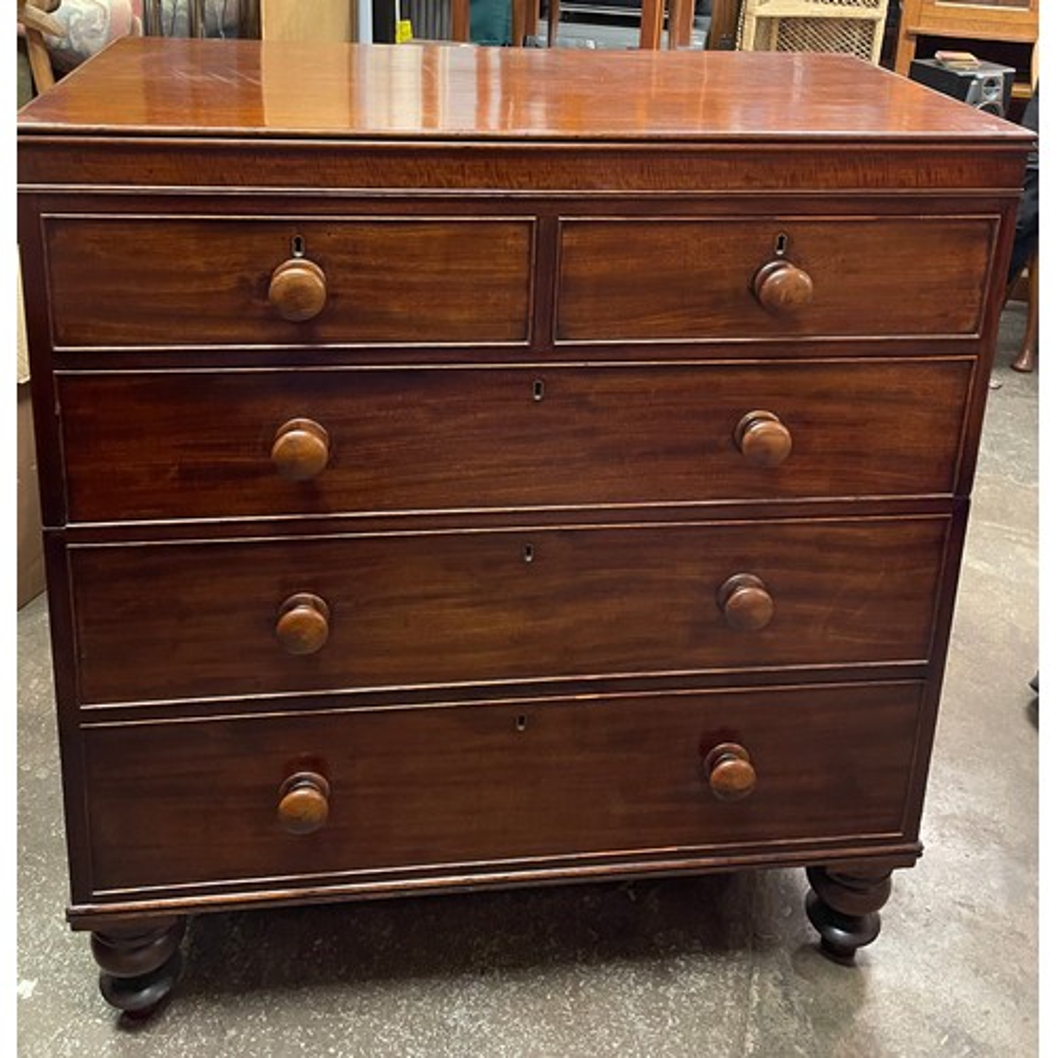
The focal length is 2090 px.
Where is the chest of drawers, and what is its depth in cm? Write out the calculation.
Pixel: (494, 464)
Endpoints: (53, 574), (993, 337)
Size in pixels = sqrt((993 - 53)^2 + (574 - 337)^2) = 969 px
True size ≈ 109.1 cm
Depth = focal length * true size / size in pixels = 2090 * 109.1 / 969 = 235.3 cm
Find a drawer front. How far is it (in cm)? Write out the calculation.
Pixel: (504, 436)
Endpoints: (66, 449), (961, 424)
Size in pixels = sqrt((961 - 66)^2 + (449 - 424)^2) = 895 px
True size ≈ 99.5 cm
Depth = focal length * true size / size in pixels = 2090 * 99.5 / 895 = 232.4 cm
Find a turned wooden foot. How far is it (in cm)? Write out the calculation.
Pixel: (847, 906)
Endpoints: (832, 957), (858, 868)
Size in pixels = sqrt((858 - 832)^2 + (957 - 868)^2) = 93 px
True size ≈ 11.7 cm
Depth = focal length * true size / size in pixels = 2090 * 11.7 / 93 = 262.9 cm
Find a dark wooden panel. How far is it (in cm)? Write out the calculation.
Pixel: (519, 161)
Endpoints: (20, 161), (1018, 170)
Size in pixels = sqrt((1018 - 20)^2 + (170 - 161)^2) = 998 px
True size ≈ 105.7 cm
Depth = focal length * true size / size in pixels = 2090 * 105.7 / 998 = 221.4 cm
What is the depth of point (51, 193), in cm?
214.1
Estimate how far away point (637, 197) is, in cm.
224.5
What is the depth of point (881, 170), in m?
2.282
